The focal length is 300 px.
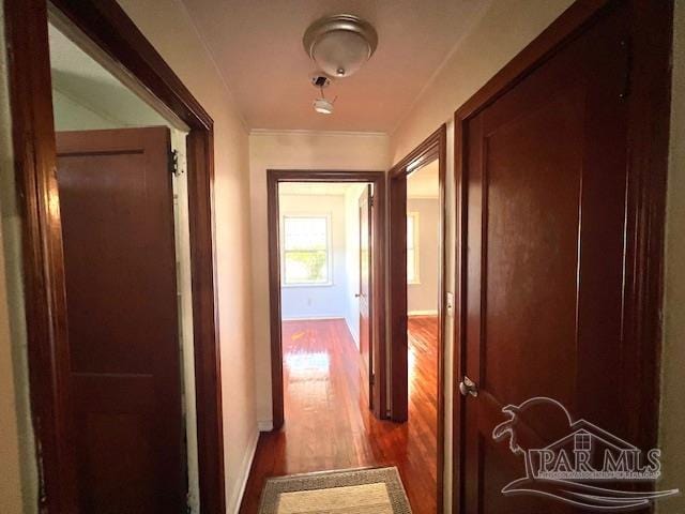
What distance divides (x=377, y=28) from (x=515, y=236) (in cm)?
93

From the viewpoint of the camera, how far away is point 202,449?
133 cm

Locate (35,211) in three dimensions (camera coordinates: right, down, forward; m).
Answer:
(-0.49, -0.07, 0.48)

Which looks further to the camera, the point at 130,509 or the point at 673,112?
the point at 130,509

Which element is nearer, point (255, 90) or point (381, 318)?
point (255, 90)

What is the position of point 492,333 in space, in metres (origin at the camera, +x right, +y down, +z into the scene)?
(0.54, 0.28, 1.09)

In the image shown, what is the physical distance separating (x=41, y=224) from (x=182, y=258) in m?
0.84

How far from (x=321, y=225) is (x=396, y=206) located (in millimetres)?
3515

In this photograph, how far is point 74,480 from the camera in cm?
56

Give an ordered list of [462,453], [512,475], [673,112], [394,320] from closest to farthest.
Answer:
[673,112]
[512,475]
[462,453]
[394,320]

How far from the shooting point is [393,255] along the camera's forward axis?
7.51 ft

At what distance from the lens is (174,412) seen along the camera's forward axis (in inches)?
51.0

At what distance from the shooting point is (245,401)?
6.47 ft

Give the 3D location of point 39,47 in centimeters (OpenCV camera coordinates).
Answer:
(-50, -34, 49)

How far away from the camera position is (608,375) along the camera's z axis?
679 mm

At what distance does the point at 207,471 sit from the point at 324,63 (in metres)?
1.83

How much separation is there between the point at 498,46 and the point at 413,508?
2170 millimetres

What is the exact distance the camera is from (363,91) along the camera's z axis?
165 centimetres

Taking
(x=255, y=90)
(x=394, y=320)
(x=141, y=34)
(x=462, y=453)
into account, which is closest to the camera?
(x=141, y=34)

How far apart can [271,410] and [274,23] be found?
2418mm

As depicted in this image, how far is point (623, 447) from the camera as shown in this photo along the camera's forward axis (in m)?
0.65

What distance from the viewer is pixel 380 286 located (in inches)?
93.4

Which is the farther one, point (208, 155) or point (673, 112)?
point (208, 155)
